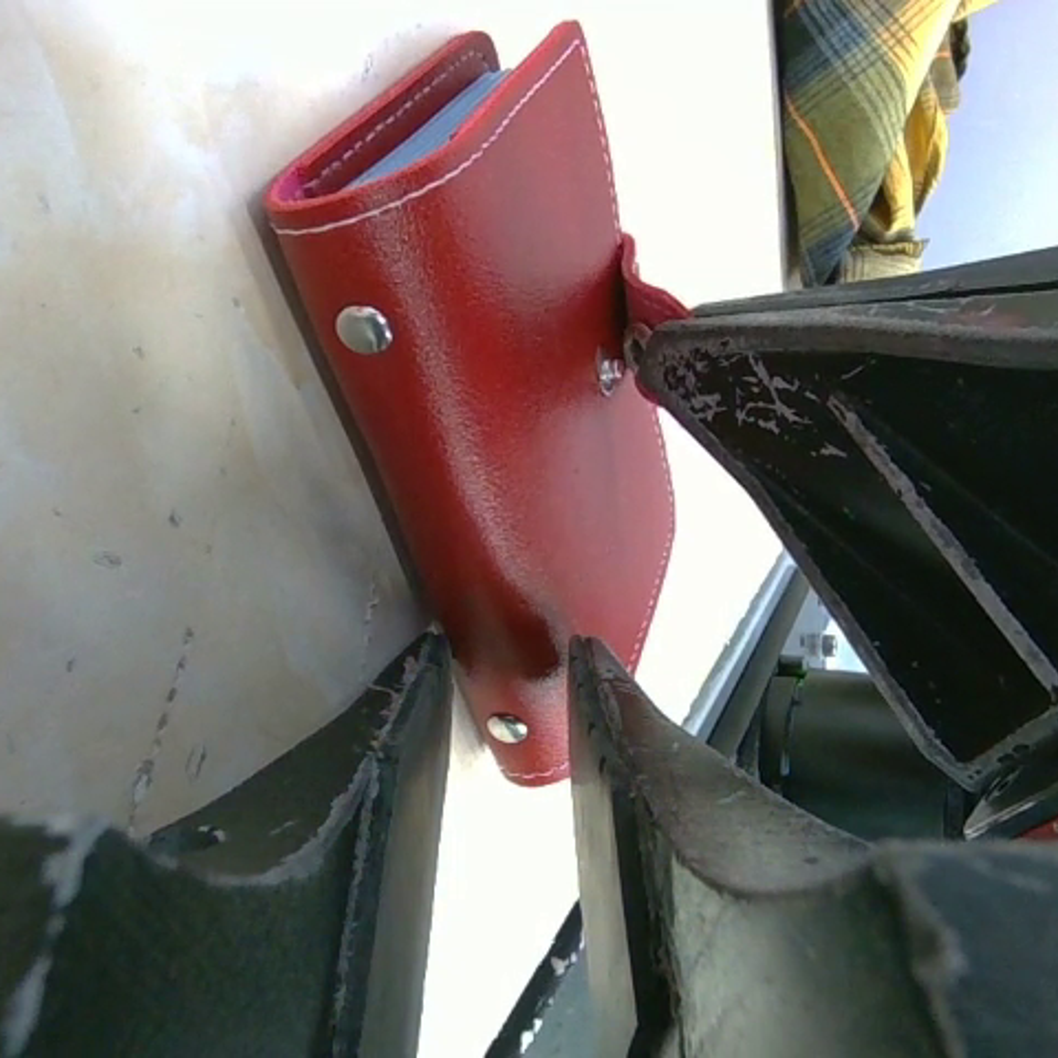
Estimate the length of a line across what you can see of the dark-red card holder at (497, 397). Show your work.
Real span ~ 10.2 cm
Edge pixels: (404, 79), (618, 653)
Span in pixels = sqrt((618 - 404)**2 + (653 - 79)**2) = 613 px
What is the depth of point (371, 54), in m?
0.134
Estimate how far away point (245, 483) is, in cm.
11.5
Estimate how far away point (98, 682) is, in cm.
9.7
